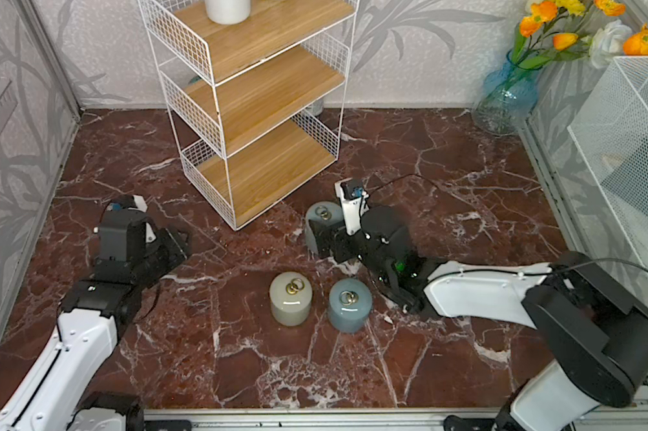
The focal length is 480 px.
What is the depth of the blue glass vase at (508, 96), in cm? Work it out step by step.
Actual size ≈ 19.9 cm
Edge pixels: (489, 133), (526, 59)
Apparent size = √((526 − 489)² + (133 − 59)²) = 83 px
Depth = focal length × actual size ÷ apparent size = 480 × 19.9 ÷ 83 = 115.1 cm
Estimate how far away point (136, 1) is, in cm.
103.7
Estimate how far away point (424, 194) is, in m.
1.064
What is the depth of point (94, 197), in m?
1.064
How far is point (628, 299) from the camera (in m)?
0.484
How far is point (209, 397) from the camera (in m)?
0.798
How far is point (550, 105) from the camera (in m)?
1.196
